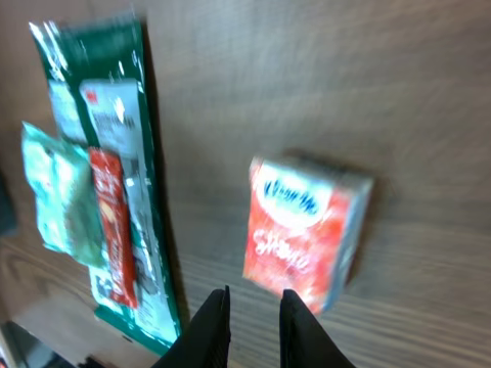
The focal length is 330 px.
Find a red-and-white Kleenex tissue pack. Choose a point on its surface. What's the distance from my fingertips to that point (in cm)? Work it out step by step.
Where the fingertips would meet: at (253, 305), depth ≈ 9.5 cm
Red-and-white Kleenex tissue pack: at (309, 195), depth ≈ 14.7 cm
Forward = object depth - fingertip depth = 14.7 - 9.5 = 5.2 cm
Right of the fingertips ≈ 2.4 cm
Down from the fingertips ≈ -2.9 cm
Straight-line distance = √(forward² + right² + down²) = √(5.2² + 2.4² + (-2.9)²) = 6.4 cm
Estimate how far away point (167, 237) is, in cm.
27.0
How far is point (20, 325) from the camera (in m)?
0.723
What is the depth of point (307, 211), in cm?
14.9
